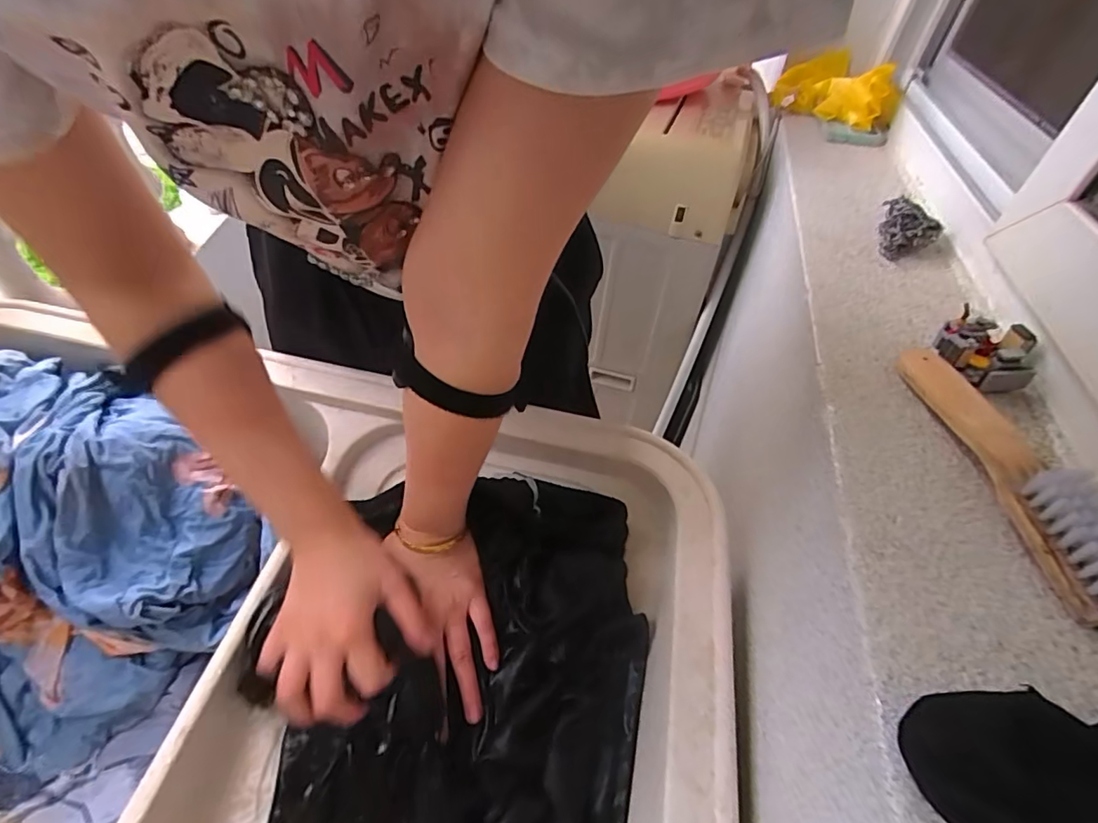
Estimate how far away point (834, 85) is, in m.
0.71
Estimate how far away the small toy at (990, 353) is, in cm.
38.2
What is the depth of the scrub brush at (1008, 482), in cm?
31.7
